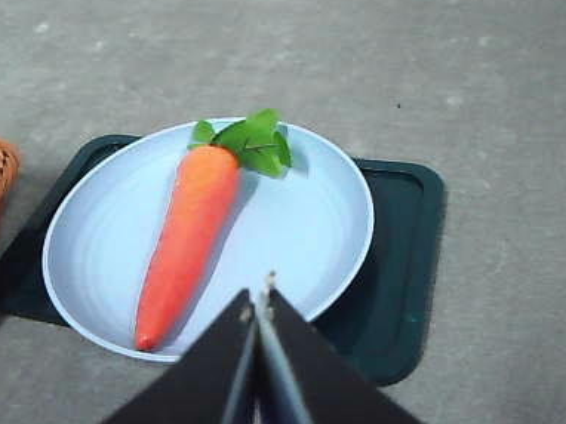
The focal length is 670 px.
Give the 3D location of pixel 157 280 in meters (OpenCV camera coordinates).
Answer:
(-0.069, 0.038, 0.366)

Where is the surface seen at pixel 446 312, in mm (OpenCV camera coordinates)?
(90, 55, 376)

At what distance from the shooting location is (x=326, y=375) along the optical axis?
0.10 meters

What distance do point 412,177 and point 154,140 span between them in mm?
177

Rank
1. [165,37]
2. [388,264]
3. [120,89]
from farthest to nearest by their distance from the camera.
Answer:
[165,37] > [120,89] > [388,264]

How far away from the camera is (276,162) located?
444mm

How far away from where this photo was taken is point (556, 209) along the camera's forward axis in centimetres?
41.9

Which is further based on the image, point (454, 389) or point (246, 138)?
point (246, 138)

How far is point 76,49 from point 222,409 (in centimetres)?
58.9

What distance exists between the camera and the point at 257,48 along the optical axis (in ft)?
1.92

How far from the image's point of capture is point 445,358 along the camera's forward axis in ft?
1.17

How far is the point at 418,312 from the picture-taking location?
0.37 meters

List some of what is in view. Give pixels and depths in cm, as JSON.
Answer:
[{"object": "blue plate", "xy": [313, 232], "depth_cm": 41.5}, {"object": "dark tray", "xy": [402, 285], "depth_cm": 38.5}, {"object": "carrot", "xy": [188, 240], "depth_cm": 38.2}]

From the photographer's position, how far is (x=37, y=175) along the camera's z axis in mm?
493

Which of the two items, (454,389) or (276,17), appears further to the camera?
(276,17)

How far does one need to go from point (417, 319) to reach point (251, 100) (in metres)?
0.24

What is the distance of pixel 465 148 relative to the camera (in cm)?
46.6

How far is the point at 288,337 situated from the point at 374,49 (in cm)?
48.9
